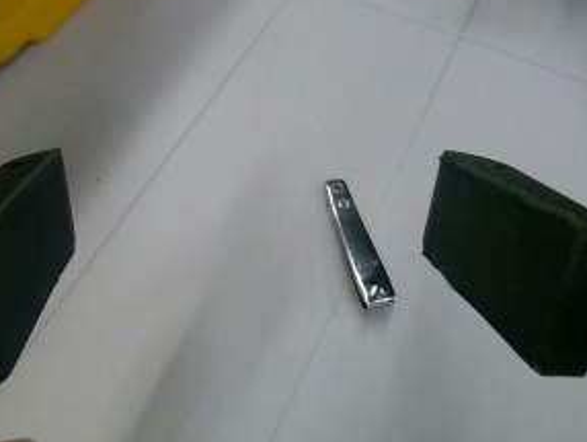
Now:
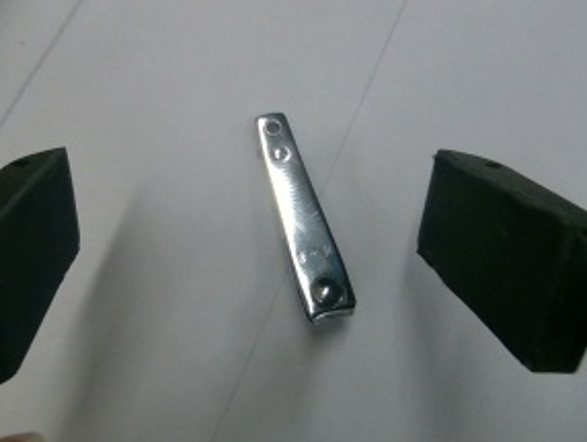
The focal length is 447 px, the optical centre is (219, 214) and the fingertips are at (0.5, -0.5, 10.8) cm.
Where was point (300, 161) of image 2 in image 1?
[355, 209]
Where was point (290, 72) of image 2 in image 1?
[348, 155]
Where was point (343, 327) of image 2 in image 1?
[387, 316]
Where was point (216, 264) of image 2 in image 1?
[298, 271]
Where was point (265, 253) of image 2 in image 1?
[332, 268]
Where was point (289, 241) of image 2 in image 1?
[349, 257]
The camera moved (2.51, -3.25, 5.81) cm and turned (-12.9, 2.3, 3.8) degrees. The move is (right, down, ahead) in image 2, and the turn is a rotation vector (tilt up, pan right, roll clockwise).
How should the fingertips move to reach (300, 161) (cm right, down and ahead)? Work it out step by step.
Same point in image 1: (355, 209)
Lens distortion: small
Without the rotation = (355, 209) rotated by (12.9, -2.3, -3.8) degrees = (335, 98)
Parallax in y = 98 - 161 = -63 px
Pixels from centre = 98 - 214 = -116 px
Depth = (focal length * move down - pixels from centre * move ahead) / parallax = (447 * (-3.25) - (-116) * 5.81) / (-63) = (-1452.75 - (-673.96)) / (-63) = -778.79 / (-63) = 12.4 cm
Right of the camera = (x - centre x) * depth / focal length = (300 - 219) * 12.4 / 447 = 2.2 cm
Down from the camera = (y - centre y) * depth / focal length = (161 - 214) * 12.4 / 447 = -1.5 cm
From the fingertips = (right, down, depth) - fingertips = (2.2, -1.5, 12.4) - (0.5, -0.5, 10.8) = (1.7, -1.0, 1.6) cm
Is that point where the fingertips would close? no
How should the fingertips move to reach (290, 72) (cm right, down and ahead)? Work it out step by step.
Same point in image 1: (348, 155)
Lens distortion: small
Without the rotation = (348, 155) rotated by (12.9, -2.3, -3.8) degrees = (328, 40)
Parallax in x = 328 - 290 = 38 px
Pixels from centre = 328 - 219 = 109 px
Depth = (focal length * move right - pixels from centre * move ahead) / parallax = (447 * 2.51 - 109 * 5.81) / 38 = (1121.97 - 633.29) / 38 = 488.68 / 38 = 12.9 cm
Right of the camera = (x - centre x) * depth / focal length = (290 - 219) * 12.9 / 447 = 2.0 cm
Down from the camera = (y - centre y) * depth / focal length = (72 - 214) * 12.9 / 447 = -4.1 cm
From the fingertips = (right, down, depth) - fingertips = (2.0, -4.1, 12.9) - (0.5, -0.5, 10.8) = (1.5, -3.6, 2.1) cm
Is that point where the fingertips would close? no
